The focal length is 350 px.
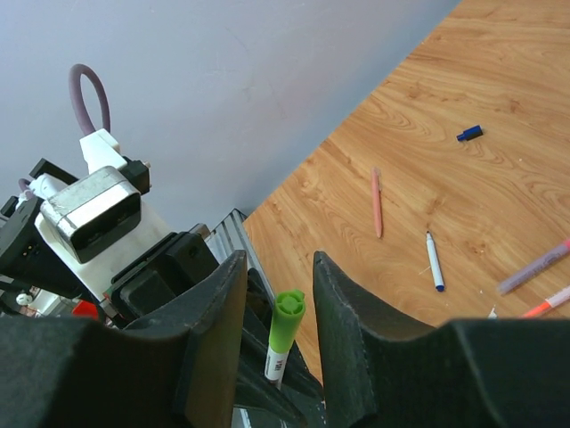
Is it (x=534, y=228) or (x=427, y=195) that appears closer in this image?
(x=534, y=228)

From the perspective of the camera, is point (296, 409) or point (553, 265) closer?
point (296, 409)

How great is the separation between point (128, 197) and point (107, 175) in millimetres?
17

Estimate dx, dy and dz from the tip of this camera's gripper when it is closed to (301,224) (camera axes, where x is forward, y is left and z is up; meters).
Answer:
(0.503, -0.042, -0.004)

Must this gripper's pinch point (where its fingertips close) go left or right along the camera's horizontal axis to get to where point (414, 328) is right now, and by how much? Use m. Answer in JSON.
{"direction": "right", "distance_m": 0.033}

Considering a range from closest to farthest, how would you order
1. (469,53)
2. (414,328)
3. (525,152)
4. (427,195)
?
(414,328), (525,152), (427,195), (469,53)

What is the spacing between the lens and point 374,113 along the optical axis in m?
0.685

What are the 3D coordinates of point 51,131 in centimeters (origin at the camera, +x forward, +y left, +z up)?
(61.5, 41.5, 14.4)

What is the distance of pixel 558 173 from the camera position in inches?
15.86

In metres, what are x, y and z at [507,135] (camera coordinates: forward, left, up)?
(0.472, -0.309, 0.104)

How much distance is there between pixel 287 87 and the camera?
28.45 inches

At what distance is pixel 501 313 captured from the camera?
1.202 feet

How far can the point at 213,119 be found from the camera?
70.5cm

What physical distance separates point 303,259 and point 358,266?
11.4cm

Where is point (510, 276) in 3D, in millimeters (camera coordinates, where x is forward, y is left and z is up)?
(371, -247, -70)

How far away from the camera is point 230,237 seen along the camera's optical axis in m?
0.783

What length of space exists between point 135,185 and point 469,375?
19.4cm

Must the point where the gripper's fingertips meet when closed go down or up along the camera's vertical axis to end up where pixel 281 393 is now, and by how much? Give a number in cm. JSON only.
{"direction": "down", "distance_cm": 8.2}

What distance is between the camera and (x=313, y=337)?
504 millimetres

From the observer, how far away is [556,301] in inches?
13.19

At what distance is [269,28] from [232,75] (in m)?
0.112

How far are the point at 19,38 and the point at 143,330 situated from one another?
2.203ft

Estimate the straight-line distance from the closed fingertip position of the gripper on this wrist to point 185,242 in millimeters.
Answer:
79

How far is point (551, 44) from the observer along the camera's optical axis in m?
0.501

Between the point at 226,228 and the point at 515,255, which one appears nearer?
the point at 515,255

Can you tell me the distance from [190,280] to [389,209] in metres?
0.399

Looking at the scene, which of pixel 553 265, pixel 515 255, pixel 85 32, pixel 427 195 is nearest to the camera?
pixel 553 265
